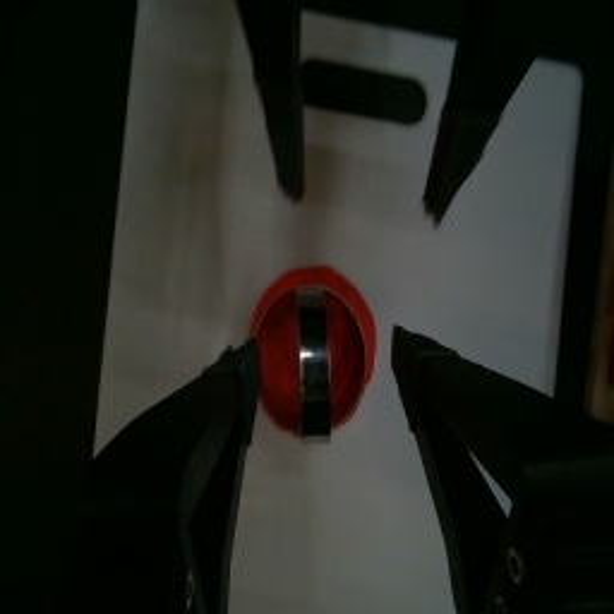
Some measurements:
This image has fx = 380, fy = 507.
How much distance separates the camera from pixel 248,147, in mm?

242 mm

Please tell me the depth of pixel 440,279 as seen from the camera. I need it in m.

0.248 m

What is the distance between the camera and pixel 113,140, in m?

0.237 m

